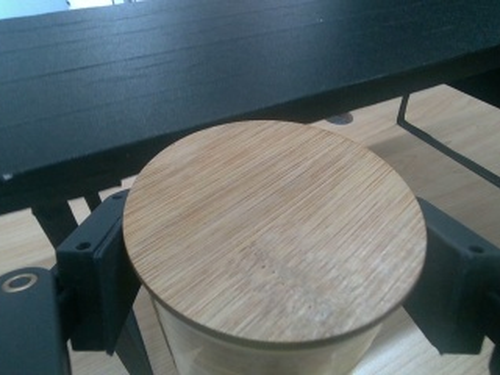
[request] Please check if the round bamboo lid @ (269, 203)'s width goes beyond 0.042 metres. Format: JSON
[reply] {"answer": true}
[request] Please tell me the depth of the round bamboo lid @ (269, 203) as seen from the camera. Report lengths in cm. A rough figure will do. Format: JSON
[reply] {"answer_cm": 7}
